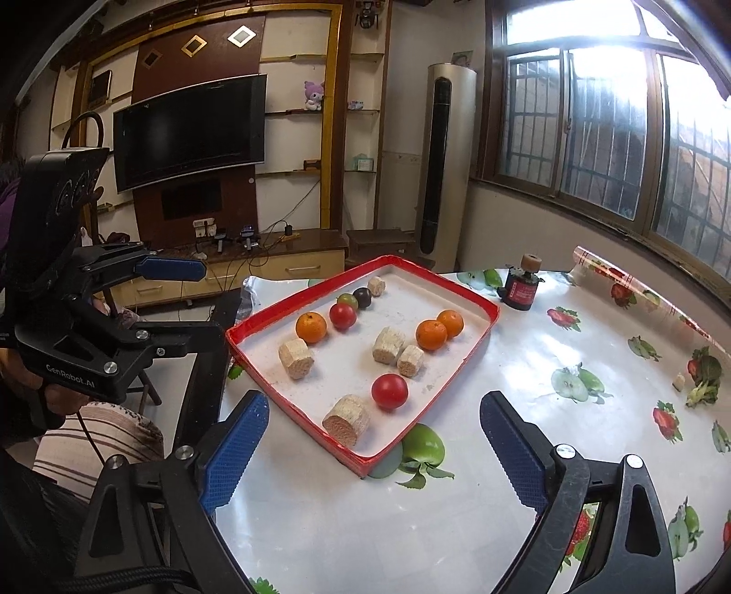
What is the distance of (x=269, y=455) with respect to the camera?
20.2 cm

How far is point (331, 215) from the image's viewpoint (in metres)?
2.086

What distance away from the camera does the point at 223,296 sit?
16.09 inches

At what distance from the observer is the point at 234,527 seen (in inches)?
5.62

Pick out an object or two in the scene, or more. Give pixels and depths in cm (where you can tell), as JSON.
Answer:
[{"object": "red-rimmed white tray", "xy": [439, 368], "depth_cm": 30.4}, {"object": "small chunk", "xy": [678, 382]}, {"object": "cork lid", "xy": [532, 262], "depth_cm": 39.5}]

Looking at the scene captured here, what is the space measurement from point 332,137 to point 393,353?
6.473 ft

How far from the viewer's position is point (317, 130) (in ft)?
5.697

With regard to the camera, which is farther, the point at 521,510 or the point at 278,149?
the point at 278,149

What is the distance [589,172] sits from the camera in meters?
1.175

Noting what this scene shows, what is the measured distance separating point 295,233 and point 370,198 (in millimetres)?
646

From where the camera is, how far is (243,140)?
4.987 feet

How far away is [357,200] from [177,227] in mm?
1485

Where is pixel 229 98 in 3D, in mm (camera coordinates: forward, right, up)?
(1299, -980, 1471)

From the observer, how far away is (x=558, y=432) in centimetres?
22.5

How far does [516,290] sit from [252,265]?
1.662m

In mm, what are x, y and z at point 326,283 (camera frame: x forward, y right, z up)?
(374, -63, 42)

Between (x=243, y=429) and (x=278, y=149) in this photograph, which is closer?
(x=243, y=429)

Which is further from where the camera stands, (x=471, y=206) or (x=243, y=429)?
(x=471, y=206)
